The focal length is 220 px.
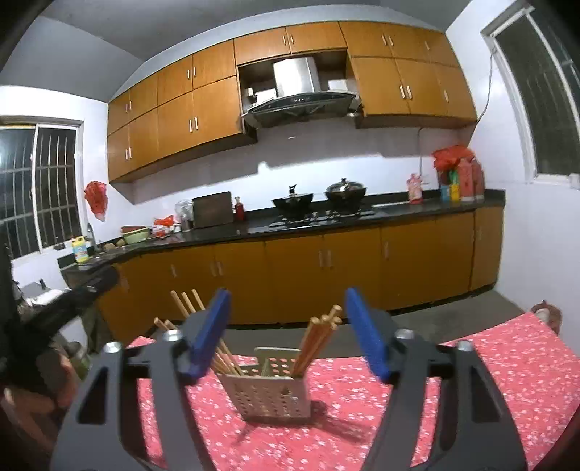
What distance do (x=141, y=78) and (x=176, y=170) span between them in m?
1.19

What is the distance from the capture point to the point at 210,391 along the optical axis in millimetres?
373

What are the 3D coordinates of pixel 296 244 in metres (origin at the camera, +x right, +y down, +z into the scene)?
(0.048, 0.049, 1.437)

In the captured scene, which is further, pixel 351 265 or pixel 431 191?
pixel 431 191

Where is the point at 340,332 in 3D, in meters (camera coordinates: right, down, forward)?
(0.365, 0.680, 1.456)

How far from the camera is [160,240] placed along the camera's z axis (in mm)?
1736

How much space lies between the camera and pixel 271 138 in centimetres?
187.3

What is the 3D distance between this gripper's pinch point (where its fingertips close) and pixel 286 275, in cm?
138.3

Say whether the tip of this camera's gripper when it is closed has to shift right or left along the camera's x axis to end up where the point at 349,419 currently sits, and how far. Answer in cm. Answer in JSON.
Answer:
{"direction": "right", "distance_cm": 10.3}

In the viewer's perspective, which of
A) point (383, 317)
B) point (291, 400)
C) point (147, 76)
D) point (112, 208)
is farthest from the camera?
point (112, 208)

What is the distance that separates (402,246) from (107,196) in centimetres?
275.3

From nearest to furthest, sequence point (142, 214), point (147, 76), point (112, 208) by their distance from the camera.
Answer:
point (147, 76) → point (112, 208) → point (142, 214)

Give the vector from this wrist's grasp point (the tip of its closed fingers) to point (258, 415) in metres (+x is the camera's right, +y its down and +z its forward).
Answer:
(-0.054, 0.274, 0.162)

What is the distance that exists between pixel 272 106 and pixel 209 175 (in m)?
0.96

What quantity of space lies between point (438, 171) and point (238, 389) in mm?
2172

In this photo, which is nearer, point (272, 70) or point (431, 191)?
point (272, 70)

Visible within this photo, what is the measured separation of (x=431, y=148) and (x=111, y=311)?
305.9 cm

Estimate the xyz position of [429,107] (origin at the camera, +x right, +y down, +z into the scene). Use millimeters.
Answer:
(1111, -1027, 1293)

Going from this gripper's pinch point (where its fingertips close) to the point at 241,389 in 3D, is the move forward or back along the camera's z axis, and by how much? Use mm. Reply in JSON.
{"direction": "forward", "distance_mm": 145}

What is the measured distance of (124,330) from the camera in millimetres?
1283

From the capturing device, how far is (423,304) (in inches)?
57.62

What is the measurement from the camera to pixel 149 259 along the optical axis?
162.3cm

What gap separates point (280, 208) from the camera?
1669mm

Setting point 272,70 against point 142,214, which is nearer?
point 272,70

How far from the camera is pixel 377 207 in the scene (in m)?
1.70

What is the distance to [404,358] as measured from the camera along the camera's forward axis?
0.215 ft

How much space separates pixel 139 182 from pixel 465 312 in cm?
344.3
